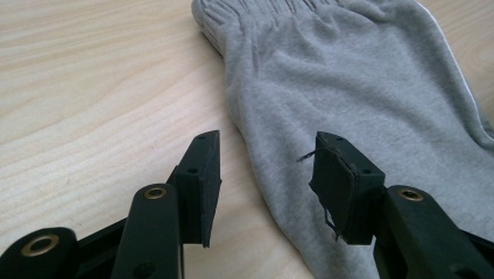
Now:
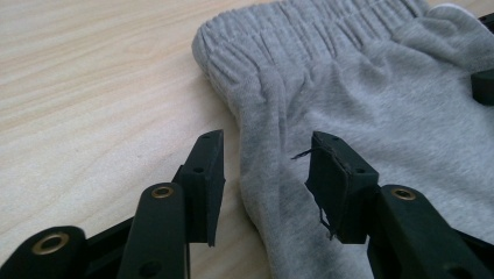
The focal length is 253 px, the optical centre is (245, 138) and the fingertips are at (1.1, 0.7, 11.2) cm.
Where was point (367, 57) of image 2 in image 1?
[318, 15]
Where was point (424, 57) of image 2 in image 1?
[363, 18]
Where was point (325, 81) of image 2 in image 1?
[287, 30]
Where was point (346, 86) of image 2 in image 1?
[303, 35]
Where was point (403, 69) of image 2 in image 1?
[348, 27]
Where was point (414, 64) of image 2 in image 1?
[355, 23]
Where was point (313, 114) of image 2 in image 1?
[279, 53]
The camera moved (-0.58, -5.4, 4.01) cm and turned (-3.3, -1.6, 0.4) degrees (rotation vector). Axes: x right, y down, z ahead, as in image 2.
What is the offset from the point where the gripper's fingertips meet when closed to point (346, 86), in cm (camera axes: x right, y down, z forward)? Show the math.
Match in image 1: (303, 35)
Lens distortion: small
Without the rotation = (303, 35) rotated by (3.3, 1.6, -0.4) degrees = (311, 16)
Parallax in y = 16 - 86 = -70 px
Pixels from centre = 16 - 138 = -122 px
Depth = (focal length * move down - pixels from centre * move ahead) / parallax = (253 * (-5.4) - (-122) * 4.01) / (-70) = (-1366.2 - (-489.22)) / (-70) = -876.98 / (-70) = 12.5 cm
Right of the camera = (x - centre x) * depth / focal length = (346 - 245) * 12.5 / 253 = 5.0 cm
Down from the camera = (y - centre y) * depth / focal length = (86 - 138) * 12.5 / 253 = -2.6 cm
From the fingertips = (right, down, depth) - fingertips = (5.0, -2.6, 12.5) - (1.1, 0.7, 11.2) = (3.9, -3.3, 1.3) cm
If I closed now, would that point be between the fingertips? no
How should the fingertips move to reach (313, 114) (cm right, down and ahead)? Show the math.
Match in image 1: (279, 53)
Lens distortion: small
Without the rotation = (279, 53) rotated by (3.3, 1.6, -0.4) degrees = (286, 36)
Parallax in y = 36 - 114 = -78 px
Pixels from centre = 36 - 138 = -102 px
Depth = (focal length * move down - pixels from centre * move ahead) / parallax = (253 * (-5.4) - (-102) * 4.01) / (-78) = (-1366.2 - (-409.02)) / (-78) = -957.18 / (-78) = 12.3 cm
Right of the camera = (x - centre x) * depth / focal length = (313 - 245) * 12.3 / 253 = 3.3 cm
Down from the camera = (y - centre y) * depth / focal length = (114 - 138) * 12.3 / 253 = -1.2 cm
From the fingertips = (right, down, depth) - fingertips = (3.3, -1.2, 12.3) - (1.1, 0.7, 11.2) = (2.2, -1.9, 1.1) cm
If I closed now, would that point be between the fingertips? no
